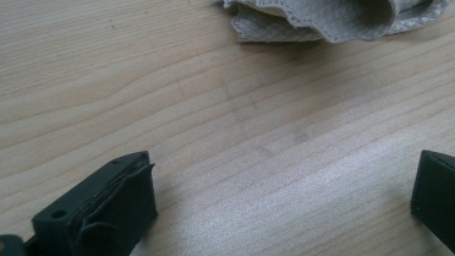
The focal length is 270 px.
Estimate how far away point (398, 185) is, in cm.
10.3
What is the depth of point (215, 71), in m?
0.128
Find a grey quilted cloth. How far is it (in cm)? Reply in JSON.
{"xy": [338, 20], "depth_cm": 9.4}
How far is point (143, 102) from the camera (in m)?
0.121
